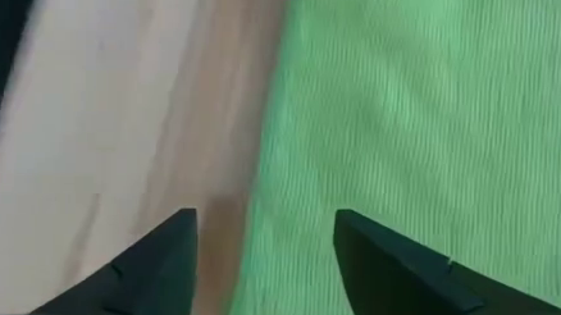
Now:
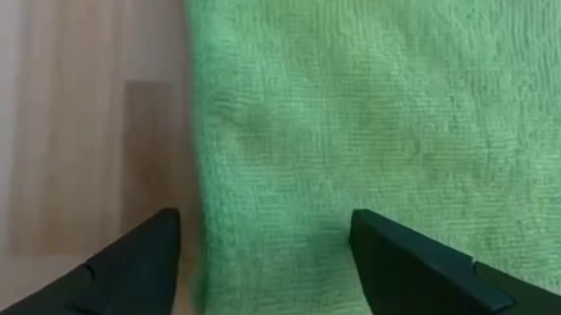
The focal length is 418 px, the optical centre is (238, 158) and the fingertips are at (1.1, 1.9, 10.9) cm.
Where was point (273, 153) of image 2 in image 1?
[295, 245]
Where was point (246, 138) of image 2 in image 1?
[279, 227]
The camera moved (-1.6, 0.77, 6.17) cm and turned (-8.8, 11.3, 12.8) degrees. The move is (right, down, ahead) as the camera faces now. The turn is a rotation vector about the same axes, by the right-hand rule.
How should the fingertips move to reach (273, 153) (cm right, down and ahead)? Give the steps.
In image 1: (295, 245)
Lens distortion: small
With the camera's turn undone = (295, 245) rotated by (8.8, -11.3, -12.8) degrees = (223, 174)
Parallax in x = 223 - 273 = -50 px
Pixels from centre = 223 - 238 = -15 px
Depth = (focal length * move right - pixels from centre * move ahead) / parallax = (418 * (-1.6) - (-15) * 6.17) / (-50) = (-668.8 - (-92.55)) / (-50) = -576.25 / (-50) = 11.5 cm
Right of the camera = (x - centre x) * depth / focal length = (273 - 238) * 11.5 / 418 = 1.0 cm
Down from the camera = (y - centre y) * depth / focal length = (153 - 158) * 11.5 / 418 = -0.1 cm
Offset = (right, down, depth) - fingertips = (1.0, -0.1, 11.5) - (1.1, 1.9, 10.9) = (-0.1, -2.0, 0.6) cm
Would the fingertips close on that exact spot? maybe
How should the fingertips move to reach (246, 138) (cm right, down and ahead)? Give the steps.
In image 1: (279, 227)
Lens distortion: small
With the camera's turn undone = (279, 227) rotated by (8.8, -11.3, -12.8) degrees = (204, 161)
Parallax in x = 204 - 246 = -42 px
Pixels from centre = 204 - 238 = -34 px
Depth = (focal length * move right - pixels from centre * move ahead) / parallax = (418 * (-1.6) - (-34) * 6.17) / (-42) = (-668.8 - (-209.78)) / (-42) = -459.02 / (-42) = 10.9 cm
Right of the camera = (x - centre x) * depth / focal length = (246 - 238) * 10.9 / 418 = 0.2 cm
Down from the camera = (y - centre y) * depth / focal length = (138 - 158) * 10.9 / 418 = -0.5 cm
Offset = (right, down, depth) - fingertips = (0.2, -0.5, 10.9) - (1.1, 1.9, 10.9) = (-0.9, -2.4, 0.0) cm
Would the fingertips close on that exact spot? no
